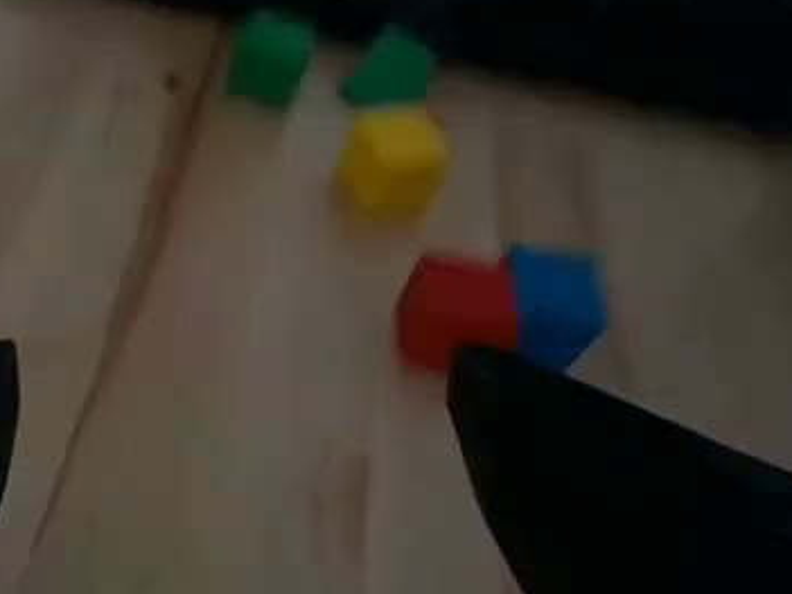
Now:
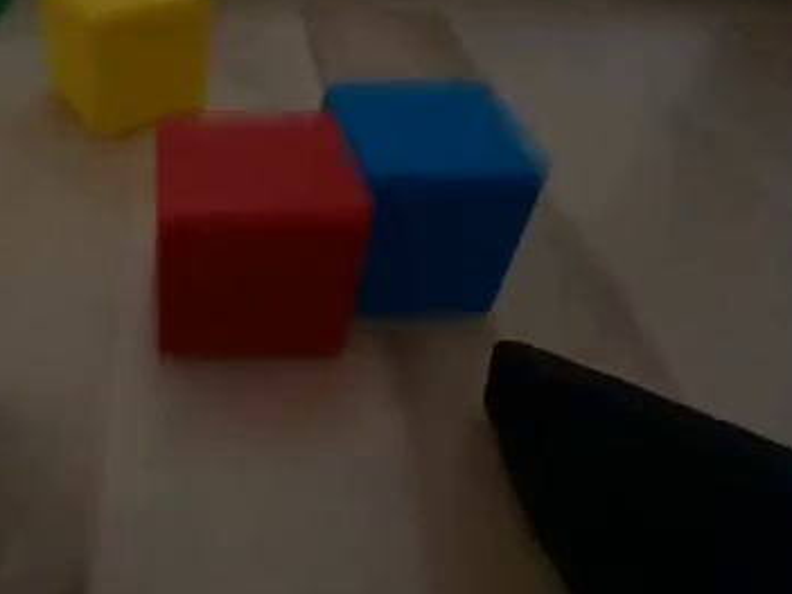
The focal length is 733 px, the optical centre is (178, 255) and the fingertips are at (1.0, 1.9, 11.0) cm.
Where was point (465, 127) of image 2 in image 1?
[576, 288]
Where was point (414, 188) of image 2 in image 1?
[543, 316]
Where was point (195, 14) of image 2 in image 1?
[441, 164]
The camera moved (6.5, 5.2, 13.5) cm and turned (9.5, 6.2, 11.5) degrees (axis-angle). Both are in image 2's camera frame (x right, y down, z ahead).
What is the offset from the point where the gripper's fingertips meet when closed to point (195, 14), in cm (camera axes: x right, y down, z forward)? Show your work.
Same point in image 1: (441, 164)
Lens distortion: small
With the camera's turn undone = (441, 164) rotated by (-9.5, -6.2, -11.5) degrees = (342, 246)
Parallax in y = 246 − 14 = 232 px
Pixels from centre = 246 − 255 = -9 px
Depth = (focal length × move down − pixels from centre × move ahead) ÷ parallax = (733 × 5.2 − (-9) × 13.5) ÷ 232 = (3811.6 − (-121.5)) ÷ 232 = 3933.1 ÷ 232 = 17.0 cm
Right of the camera = (x − centre x) × depth ÷ focal length = (195 − 178) × 17.0 ÷ 733 = 0.4 cm
Down from the camera = (y − centre y) × depth ÷ focal length = (14 − 255) × 17.0 ÷ 733 = -5.6 cm
From the fingertips = (right, down, depth) − fingertips = (0.4, -5.6, 17.0) − (1.0, 1.9, 11.0) = (-0.6, -7.5, 6.0) cm
Between the fingers? no
